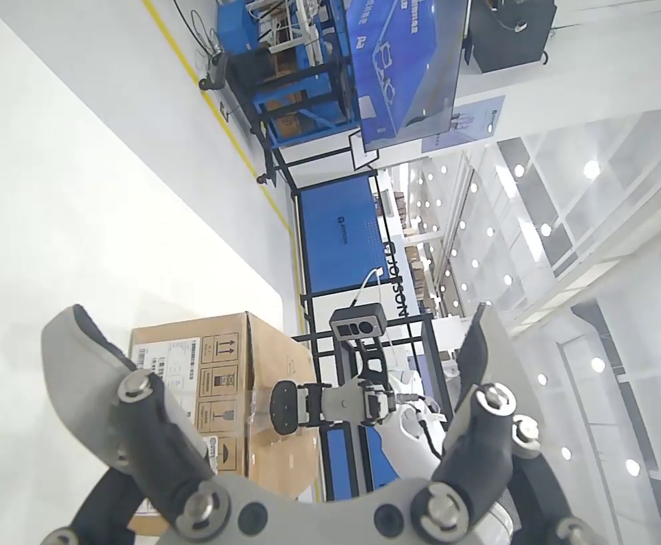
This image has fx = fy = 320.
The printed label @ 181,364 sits 36.4 cm from the camera.
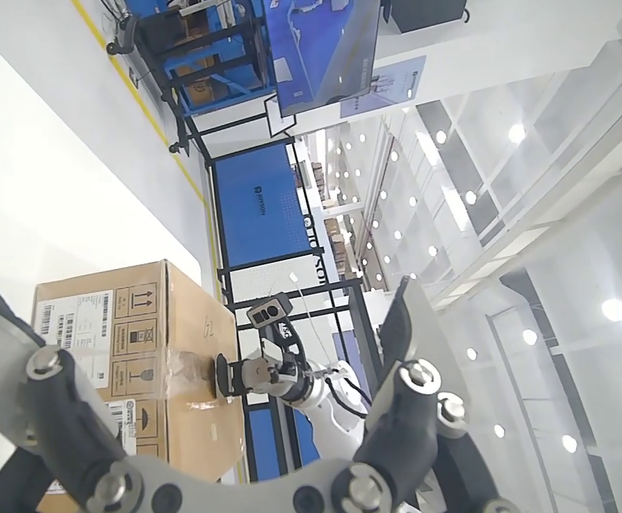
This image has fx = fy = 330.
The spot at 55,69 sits 136.6 cm from the camera.
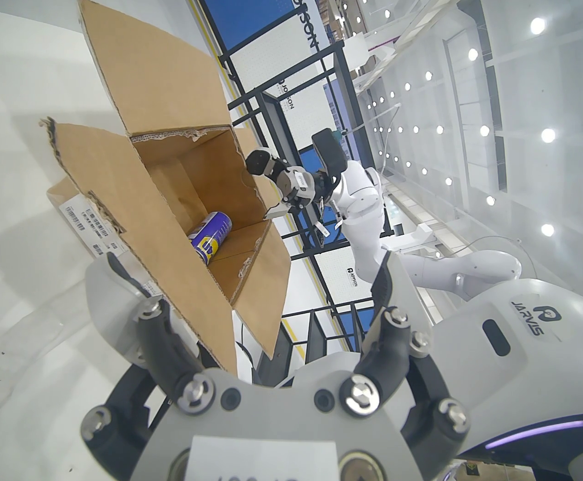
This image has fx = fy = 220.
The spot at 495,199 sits 408.9 cm from the camera.
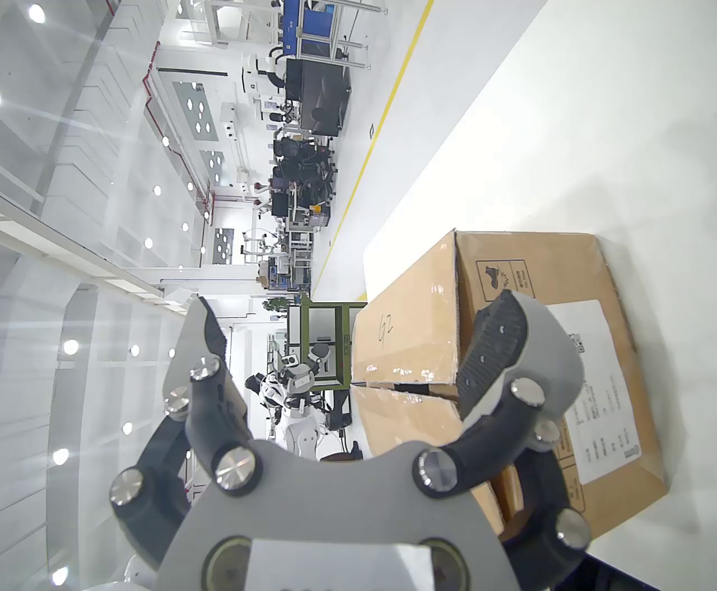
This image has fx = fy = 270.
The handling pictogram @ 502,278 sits 21.4 cm from the camera.
